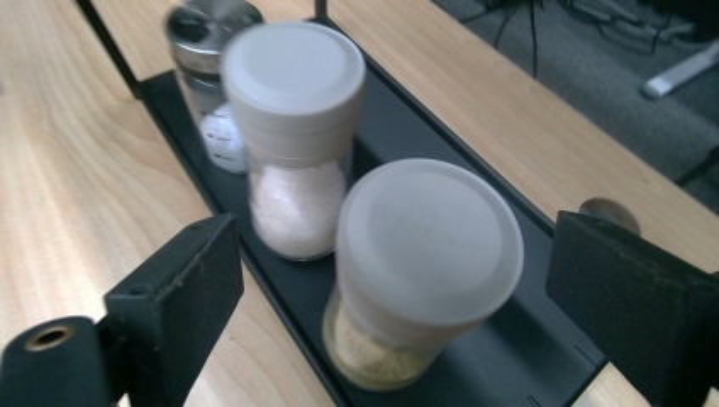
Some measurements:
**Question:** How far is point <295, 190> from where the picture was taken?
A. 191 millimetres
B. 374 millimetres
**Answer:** A

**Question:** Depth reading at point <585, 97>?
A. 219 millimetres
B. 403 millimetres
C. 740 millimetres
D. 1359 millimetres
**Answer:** D

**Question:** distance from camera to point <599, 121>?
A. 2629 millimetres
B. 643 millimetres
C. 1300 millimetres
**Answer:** C

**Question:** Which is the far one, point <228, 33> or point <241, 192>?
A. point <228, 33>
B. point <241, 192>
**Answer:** B

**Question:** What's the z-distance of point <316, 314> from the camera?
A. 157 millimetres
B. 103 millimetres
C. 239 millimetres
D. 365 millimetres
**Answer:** C

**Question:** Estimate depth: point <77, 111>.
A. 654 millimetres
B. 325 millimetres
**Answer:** B

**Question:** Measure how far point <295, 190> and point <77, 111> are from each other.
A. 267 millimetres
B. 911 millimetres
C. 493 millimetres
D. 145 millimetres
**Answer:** A

